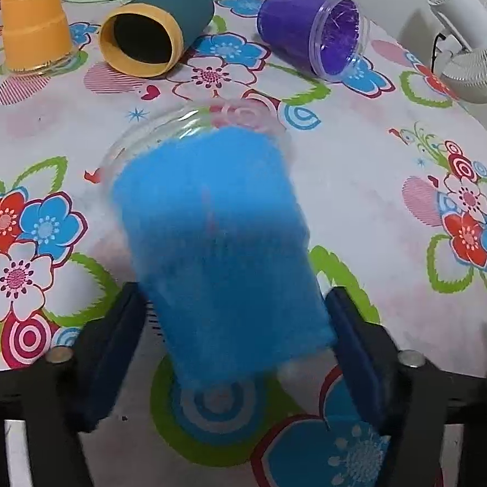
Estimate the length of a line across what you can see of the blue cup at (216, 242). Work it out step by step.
Actual span: about 5.6 cm
Opposite edges: (132, 267), (304, 217)
Span in pixels = sqrt((304 - 132)^2 + (267 - 217)^2) = 179 px
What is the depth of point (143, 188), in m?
0.099
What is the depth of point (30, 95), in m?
0.229
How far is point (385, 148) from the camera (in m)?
0.215
